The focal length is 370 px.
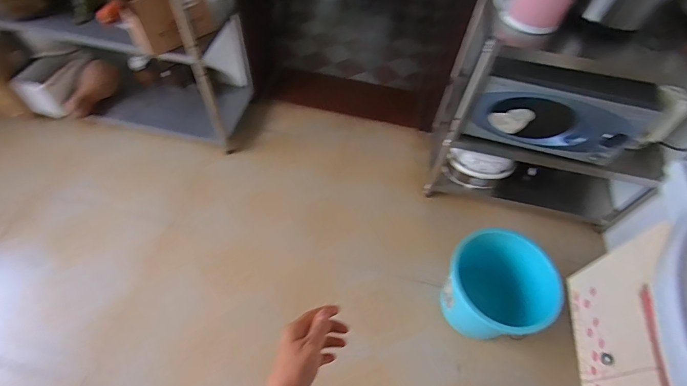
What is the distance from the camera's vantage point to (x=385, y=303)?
57.22 inches

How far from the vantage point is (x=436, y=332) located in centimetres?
135.2

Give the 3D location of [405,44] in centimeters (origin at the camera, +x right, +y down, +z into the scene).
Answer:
(35.3, -85.2, 211.0)

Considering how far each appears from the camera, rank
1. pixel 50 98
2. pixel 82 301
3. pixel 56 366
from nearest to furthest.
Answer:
pixel 56 366
pixel 82 301
pixel 50 98

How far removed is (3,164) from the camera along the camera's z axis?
5.408 ft

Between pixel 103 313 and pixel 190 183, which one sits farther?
pixel 190 183

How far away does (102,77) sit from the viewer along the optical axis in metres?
1.73

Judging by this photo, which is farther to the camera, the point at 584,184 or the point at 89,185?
the point at 89,185

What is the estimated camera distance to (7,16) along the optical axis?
136.0 centimetres

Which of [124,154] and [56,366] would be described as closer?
[56,366]

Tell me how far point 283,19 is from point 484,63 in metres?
1.62

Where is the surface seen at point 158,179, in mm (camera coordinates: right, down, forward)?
(-904, -66, 1799)

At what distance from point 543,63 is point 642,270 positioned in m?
0.59

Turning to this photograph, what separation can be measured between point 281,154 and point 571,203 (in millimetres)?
1327

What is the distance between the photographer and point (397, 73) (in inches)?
87.57

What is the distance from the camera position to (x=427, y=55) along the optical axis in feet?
6.66

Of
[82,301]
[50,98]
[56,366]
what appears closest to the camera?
[56,366]

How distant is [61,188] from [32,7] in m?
0.73

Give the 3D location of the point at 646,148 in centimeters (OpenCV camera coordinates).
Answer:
(106.8, -15.8, 129.6)

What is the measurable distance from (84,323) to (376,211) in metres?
1.29

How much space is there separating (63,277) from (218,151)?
84.5cm

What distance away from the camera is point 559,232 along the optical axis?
5.281 ft

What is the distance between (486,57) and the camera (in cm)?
105.4
